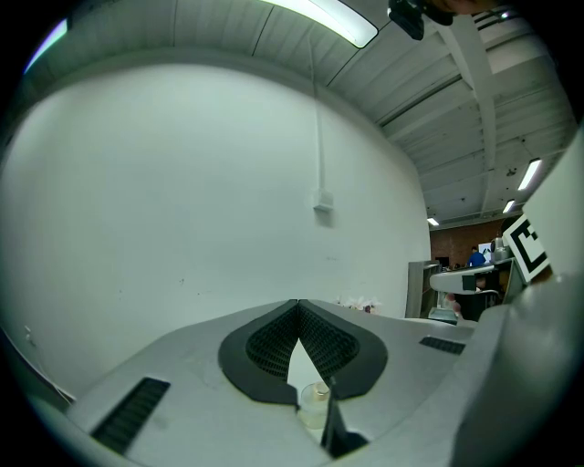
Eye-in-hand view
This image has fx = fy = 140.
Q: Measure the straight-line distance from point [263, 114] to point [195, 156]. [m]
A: Around 0.409 meters
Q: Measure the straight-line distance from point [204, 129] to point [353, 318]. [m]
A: Around 0.727 meters
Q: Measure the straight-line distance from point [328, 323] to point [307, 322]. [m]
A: Around 0.023 meters
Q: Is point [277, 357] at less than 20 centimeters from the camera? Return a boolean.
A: True
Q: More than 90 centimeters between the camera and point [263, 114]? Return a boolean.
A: False
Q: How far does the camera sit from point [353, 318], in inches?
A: Around 2.9 inches
